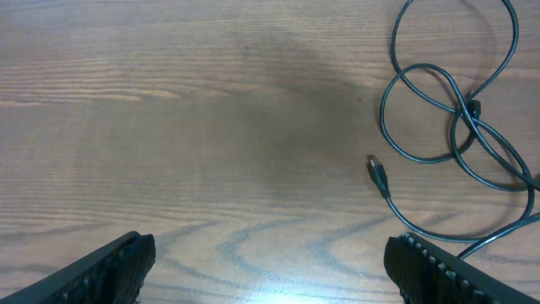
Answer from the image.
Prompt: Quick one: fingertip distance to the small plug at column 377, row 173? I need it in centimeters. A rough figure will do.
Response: 29 cm

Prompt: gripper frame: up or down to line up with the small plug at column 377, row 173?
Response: down

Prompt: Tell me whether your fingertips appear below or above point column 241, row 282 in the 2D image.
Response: above

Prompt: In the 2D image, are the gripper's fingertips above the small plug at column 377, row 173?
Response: no

